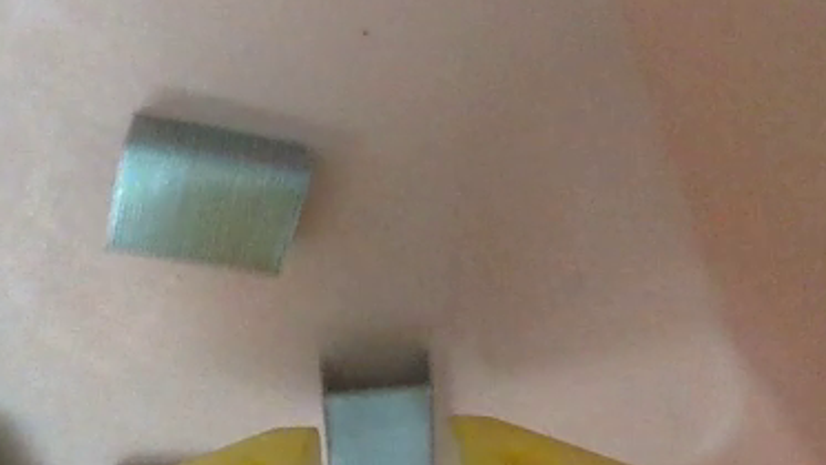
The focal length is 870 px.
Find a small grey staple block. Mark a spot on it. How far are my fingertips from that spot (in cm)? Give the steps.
Where the fingertips would meet: at (384, 461), depth ≈ 9.3 cm
Small grey staple block: at (207, 193), depth ≈ 8.3 cm
Ahead = object depth − fingertip depth = 8.3 − 9.3 = -1.0 cm
Right of the fingertips ≈ -1.7 cm
Down from the fingertips ≈ -3.0 cm
Straight-line distance = √(ahead² + right² + down²) = √((-1.0)² + (-1.7)² + (-3.0)²) = 3.6 cm
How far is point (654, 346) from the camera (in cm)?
10.4
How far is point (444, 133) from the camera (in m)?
0.088
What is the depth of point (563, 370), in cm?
10.5
